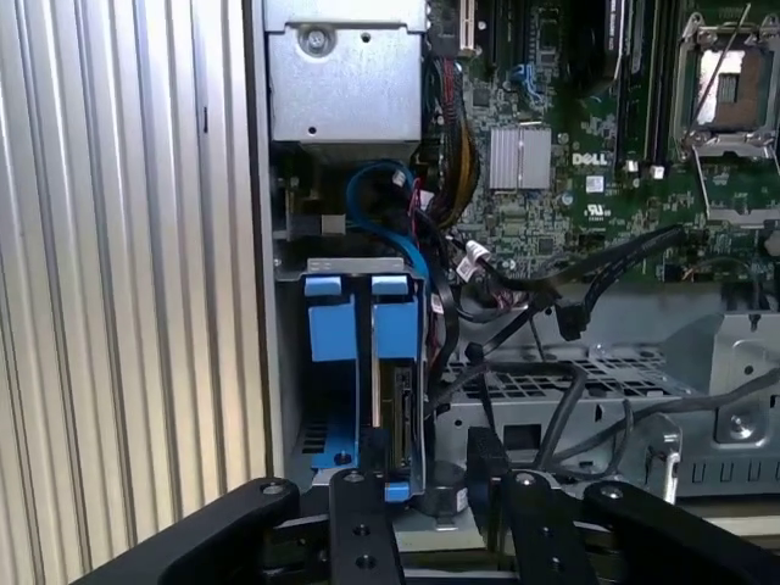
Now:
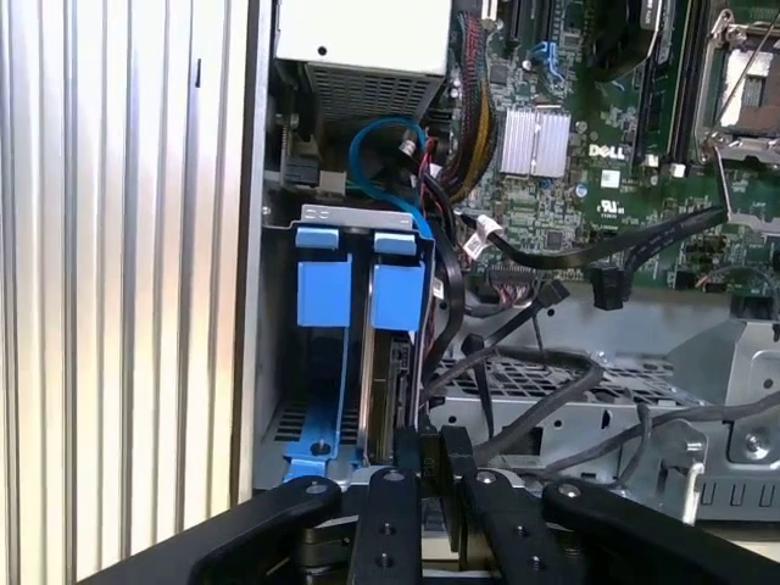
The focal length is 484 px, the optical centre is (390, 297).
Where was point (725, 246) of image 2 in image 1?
[709, 238]
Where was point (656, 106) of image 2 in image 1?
[632, 114]
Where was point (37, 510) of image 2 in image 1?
[101, 520]
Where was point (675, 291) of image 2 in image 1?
[665, 283]
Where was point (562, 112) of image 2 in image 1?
[543, 127]
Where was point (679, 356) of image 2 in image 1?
[668, 347]
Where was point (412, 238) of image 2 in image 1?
[404, 279]
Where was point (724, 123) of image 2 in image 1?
[701, 121]
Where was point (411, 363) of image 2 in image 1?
[413, 383]
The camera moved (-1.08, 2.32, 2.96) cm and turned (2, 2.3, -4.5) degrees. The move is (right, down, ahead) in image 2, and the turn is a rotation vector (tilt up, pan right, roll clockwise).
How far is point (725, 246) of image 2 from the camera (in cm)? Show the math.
In image 1: (709, 238)
Lens distortion: small
Without the rotation = (709, 238) rotated by (-2, -2.3, 4.5) degrees = (684, 280)
Disparity in x = 684 - 725 = -41 px
Pixels from centre = 684 - 390 = 294 px
Depth = (focal length · move right - pixels from centre · move ahead) / disparity = (484 · (-1.08) - 294 · 2.96) / (-41) = (-522.72 - 870.24) / (-41) = -1392.96 / (-41) = 34.0 cm
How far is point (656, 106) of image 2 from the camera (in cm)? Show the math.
In image 1: (632, 114)
Lens distortion: small
Without the rotation = (632, 114) rotated by (-2, -2.3, 4.5) degrees = (618, 154)
Disparity in y = 154 - 106 = 48 px
Pixels from centre = 154 - 297 = -143 px
Depth = (focal length · move down - pixels from centre · move ahead) / disparity = (484 · 2.32 - (-143) · 2.96) / 48 = (1122.88 - (-423.28)) / 48 = 1546.16 / 48 = 32.2 cm
